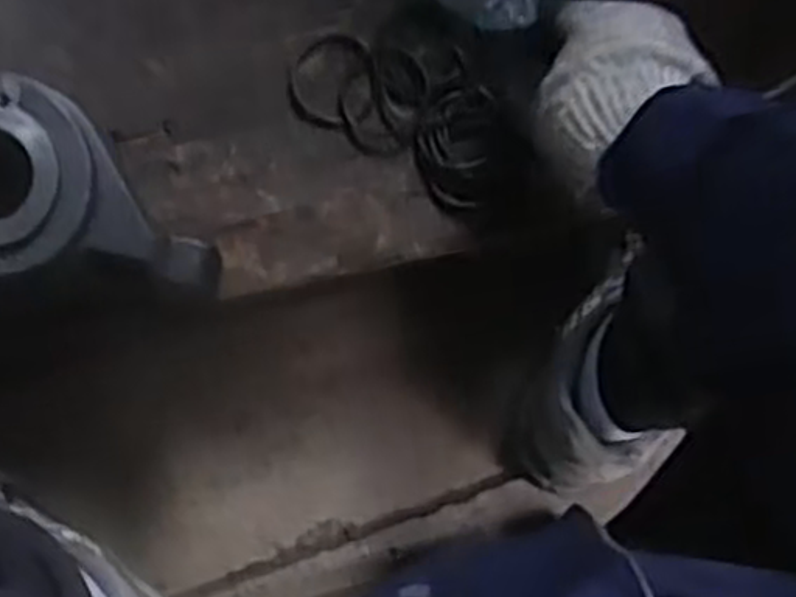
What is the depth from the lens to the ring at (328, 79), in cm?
64.2
